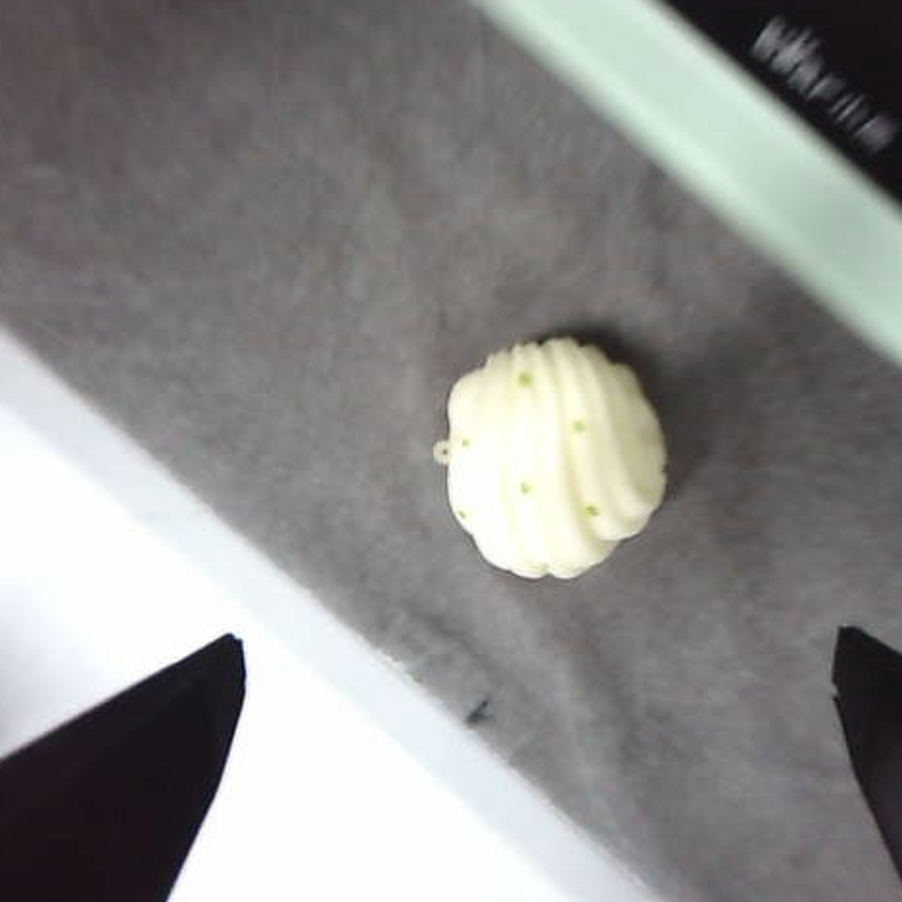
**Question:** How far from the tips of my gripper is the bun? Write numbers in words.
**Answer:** three inches

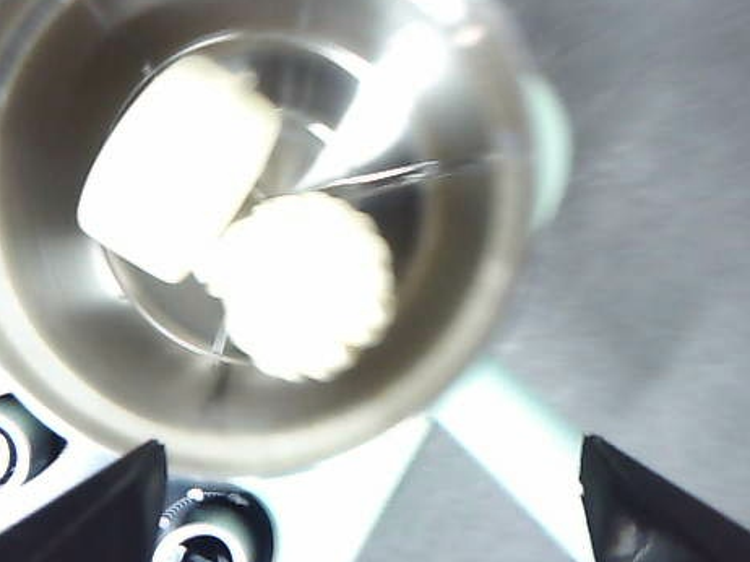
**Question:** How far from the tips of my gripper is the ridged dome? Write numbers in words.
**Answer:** four inches

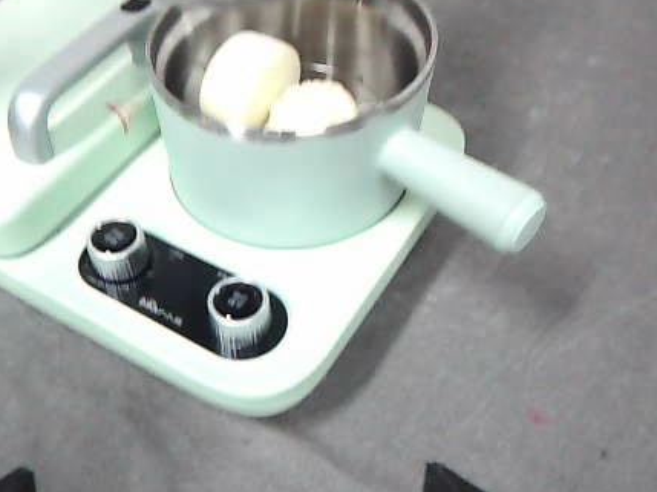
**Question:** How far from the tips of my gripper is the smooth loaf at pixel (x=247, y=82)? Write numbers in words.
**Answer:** twelve inches

